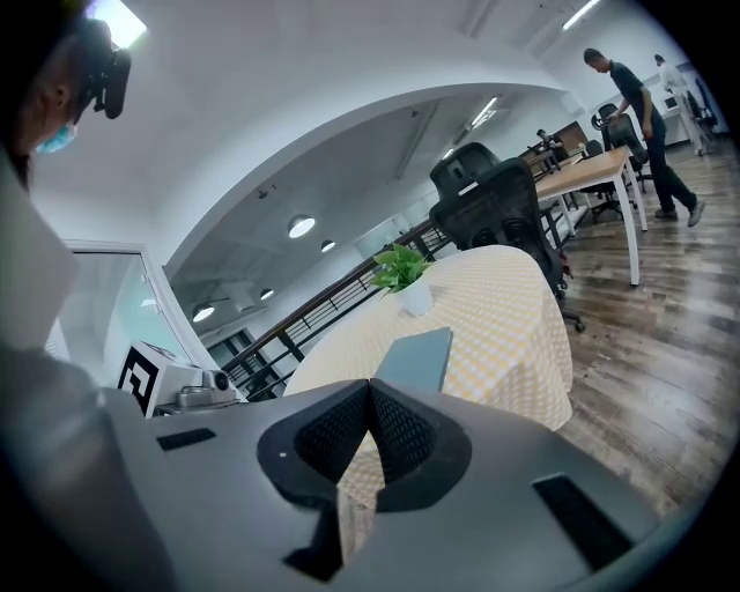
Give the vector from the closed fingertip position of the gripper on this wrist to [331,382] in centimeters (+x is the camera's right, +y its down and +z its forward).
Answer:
(-9.6, 19.4, 34.3)

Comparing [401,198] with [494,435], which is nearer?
[494,435]

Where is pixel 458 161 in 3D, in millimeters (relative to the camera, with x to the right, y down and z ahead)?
(365, -537, 562)

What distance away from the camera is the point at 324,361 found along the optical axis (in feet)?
2.063

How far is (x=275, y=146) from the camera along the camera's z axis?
1.078 m

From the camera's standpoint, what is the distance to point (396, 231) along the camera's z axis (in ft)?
19.553

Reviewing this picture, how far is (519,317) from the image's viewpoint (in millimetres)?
235

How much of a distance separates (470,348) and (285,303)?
611.5 centimetres

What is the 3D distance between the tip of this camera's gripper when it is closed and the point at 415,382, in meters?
0.198

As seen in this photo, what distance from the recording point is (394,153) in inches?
160.87

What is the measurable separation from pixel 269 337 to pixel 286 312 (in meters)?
4.795

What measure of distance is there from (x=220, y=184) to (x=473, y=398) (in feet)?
6.408

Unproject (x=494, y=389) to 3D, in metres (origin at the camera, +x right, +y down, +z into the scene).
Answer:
(0.159, 0.121, 0.176)

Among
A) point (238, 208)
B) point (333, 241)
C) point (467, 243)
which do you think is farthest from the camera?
point (333, 241)

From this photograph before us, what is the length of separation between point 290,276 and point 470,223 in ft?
17.753

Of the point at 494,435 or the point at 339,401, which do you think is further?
the point at 339,401

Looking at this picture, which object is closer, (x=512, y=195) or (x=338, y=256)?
(x=512, y=195)

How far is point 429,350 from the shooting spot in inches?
12.11

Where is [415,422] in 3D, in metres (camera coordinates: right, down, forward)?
(0.020, 0.055, 0.063)

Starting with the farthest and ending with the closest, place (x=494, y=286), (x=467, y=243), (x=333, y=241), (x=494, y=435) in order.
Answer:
(x=333, y=241) → (x=467, y=243) → (x=494, y=286) → (x=494, y=435)

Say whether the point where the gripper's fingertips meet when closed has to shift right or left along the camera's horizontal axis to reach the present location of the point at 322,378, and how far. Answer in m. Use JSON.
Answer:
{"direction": "left", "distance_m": 0.138}

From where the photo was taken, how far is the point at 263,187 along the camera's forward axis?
2.329 m

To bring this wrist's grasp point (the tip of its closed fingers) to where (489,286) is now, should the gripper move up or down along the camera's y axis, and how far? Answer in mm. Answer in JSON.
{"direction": "up", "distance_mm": 71}

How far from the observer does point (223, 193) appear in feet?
3.568

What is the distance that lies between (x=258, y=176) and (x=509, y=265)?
1.797m

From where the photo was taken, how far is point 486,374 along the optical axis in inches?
7.77

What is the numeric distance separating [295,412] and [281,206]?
14.572ft
